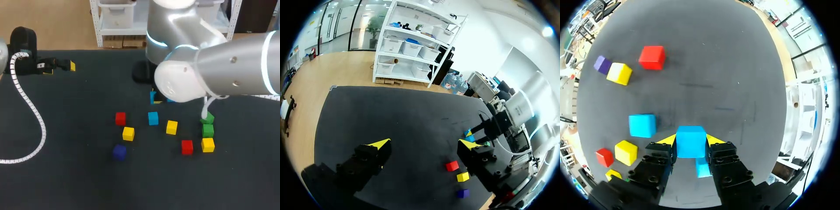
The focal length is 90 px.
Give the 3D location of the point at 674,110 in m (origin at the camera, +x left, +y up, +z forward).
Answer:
(0.030, -0.013, 0.141)

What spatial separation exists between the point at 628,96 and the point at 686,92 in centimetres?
10.4

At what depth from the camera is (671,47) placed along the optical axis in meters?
0.146

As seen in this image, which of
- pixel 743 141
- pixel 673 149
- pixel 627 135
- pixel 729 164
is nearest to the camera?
pixel 729 164

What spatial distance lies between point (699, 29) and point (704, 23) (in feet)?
0.118

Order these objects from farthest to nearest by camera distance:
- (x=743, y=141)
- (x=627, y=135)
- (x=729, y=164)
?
(x=743, y=141), (x=627, y=135), (x=729, y=164)

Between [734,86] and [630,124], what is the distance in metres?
0.180

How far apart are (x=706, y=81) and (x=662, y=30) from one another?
14.7 cm

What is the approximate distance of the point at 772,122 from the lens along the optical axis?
170 mm

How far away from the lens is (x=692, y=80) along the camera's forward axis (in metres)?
0.147

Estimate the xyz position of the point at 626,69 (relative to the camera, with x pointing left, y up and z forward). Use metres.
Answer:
(0.111, 0.053, 0.115)

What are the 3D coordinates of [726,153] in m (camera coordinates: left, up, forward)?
(-0.027, -0.043, 0.065)

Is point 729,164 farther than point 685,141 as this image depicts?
No

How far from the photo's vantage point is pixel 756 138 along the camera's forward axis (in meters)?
0.161

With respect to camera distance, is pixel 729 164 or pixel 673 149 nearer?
pixel 729 164

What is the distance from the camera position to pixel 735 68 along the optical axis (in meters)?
0.160

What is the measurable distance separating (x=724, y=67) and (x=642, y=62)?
13.9 cm

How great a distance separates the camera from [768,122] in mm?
168

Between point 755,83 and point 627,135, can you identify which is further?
point 755,83

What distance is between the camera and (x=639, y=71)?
13.6 centimetres

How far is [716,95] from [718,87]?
0.050 ft

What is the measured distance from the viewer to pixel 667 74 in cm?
14.3

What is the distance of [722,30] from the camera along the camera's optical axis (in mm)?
163
